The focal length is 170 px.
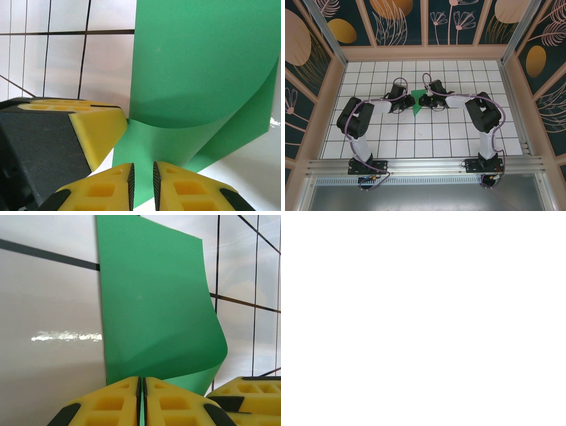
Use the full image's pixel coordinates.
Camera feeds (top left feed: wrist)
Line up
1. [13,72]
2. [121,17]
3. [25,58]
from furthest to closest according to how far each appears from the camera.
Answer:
[13,72] → [25,58] → [121,17]

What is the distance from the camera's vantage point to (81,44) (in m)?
0.191

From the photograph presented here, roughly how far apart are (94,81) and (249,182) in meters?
0.151

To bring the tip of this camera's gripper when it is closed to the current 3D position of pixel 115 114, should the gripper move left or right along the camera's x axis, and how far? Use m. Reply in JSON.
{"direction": "left", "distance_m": 0.018}

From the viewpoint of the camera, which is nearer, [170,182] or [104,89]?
[170,182]

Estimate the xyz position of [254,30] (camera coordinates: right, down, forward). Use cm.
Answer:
(5.7, -3.9, 8.6)

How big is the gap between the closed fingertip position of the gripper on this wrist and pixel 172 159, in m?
0.026

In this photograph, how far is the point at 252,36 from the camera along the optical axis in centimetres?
8.6

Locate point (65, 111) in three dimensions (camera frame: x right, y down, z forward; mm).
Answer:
(-42, 2, 96)

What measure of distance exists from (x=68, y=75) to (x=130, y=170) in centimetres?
16.9

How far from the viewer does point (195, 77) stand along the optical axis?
10.6cm

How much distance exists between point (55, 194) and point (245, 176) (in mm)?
92

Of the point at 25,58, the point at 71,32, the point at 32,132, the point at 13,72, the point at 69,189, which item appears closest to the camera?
the point at 69,189

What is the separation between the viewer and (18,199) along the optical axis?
0.100 m

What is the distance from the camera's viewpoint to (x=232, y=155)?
0.314ft

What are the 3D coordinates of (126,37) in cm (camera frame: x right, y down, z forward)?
(-1.2, -5.8, 14.6)

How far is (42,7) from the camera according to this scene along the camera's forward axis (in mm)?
257

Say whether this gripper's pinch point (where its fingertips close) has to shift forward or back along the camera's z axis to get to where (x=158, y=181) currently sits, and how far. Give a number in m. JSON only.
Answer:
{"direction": "back", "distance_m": 0.018}

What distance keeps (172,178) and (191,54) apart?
2.96 inches

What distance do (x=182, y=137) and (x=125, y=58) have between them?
82mm

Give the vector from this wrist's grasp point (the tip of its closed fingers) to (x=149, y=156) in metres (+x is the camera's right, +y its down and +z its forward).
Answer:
(0.004, 0.001, 0.030)

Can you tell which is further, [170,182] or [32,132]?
[32,132]

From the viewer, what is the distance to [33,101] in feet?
0.380

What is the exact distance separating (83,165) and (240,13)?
11.7cm

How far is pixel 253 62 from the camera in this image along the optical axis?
0.086m

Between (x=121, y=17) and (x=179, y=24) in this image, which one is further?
(x=121, y=17)

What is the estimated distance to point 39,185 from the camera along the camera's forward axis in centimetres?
9.3
